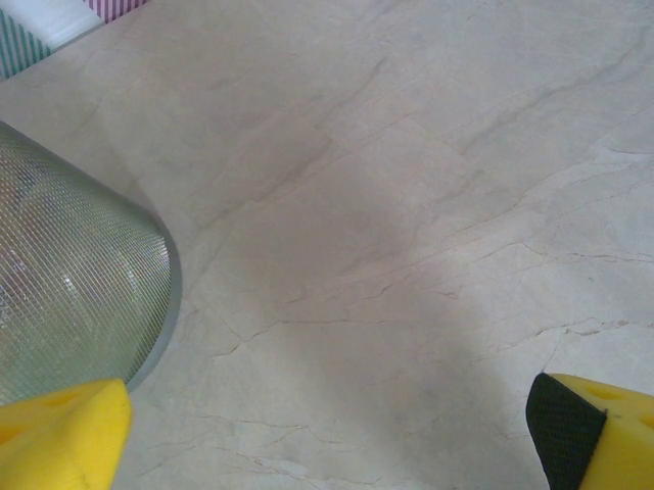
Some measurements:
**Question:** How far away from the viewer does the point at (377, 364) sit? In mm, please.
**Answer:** Close to 308 millimeters.

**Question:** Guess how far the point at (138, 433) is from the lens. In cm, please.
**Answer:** The camera is 35.2 centimeters from the point at (138, 433).

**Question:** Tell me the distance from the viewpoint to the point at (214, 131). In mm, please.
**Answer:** It's roughly 422 millimeters from the lens.

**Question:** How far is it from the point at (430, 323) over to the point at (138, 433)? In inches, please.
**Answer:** That's roughly 10.7 inches.

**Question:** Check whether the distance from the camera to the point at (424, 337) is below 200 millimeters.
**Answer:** No

